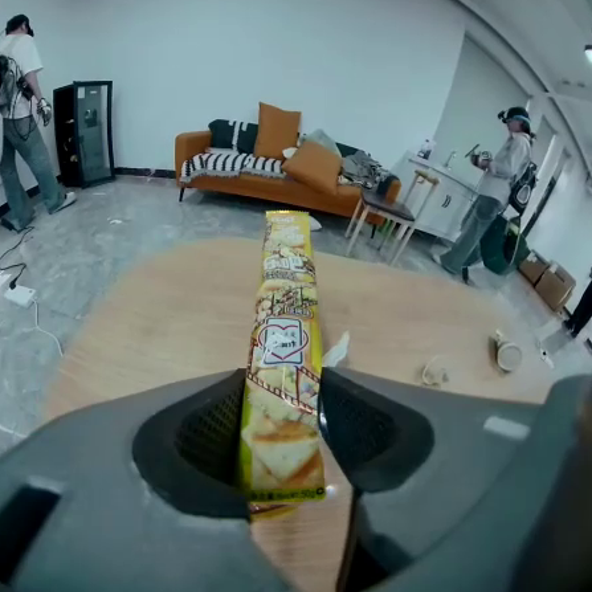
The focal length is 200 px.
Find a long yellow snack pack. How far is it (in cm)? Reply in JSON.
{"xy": [286, 386], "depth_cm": 7.8}
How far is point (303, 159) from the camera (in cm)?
131.2
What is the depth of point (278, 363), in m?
0.084
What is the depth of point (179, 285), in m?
0.277
